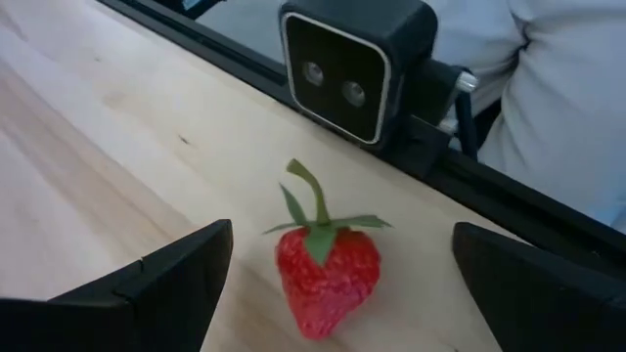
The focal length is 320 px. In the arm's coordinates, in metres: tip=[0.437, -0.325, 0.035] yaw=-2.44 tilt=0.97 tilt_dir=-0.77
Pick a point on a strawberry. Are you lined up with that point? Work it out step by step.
Strawberry: pixel (328, 279)
Spot straight below the gripper: (345, 233)
Gap right in the picture: about -0.005 m
Gap up in the picture: about -0.021 m
Picture right, in the arm's axes = (cos(yaw), sin(yaw)) = (cos(-2.44), sin(-2.44)) = (-0.764, -0.645)
Picture up, in the arm's axes = (-sin(yaw), cos(yaw)) = (0.645, -0.764)
Move = gap right * picture right + gap up * picture up = -0.005 * (-0.764, -0.645) + (-0.021) * (0.645, -0.764) = (-0.010, 0.019) m
New position = tip + move = (0.437, -0.325) + (-0.010, 0.019) = (0.427, -0.306) m
Distance to move = sqrt((-0.010)^2 + 0.019^2) = 0.021 m
Lined up (within 0.02 m)? 0.021 >= 0.02, so no
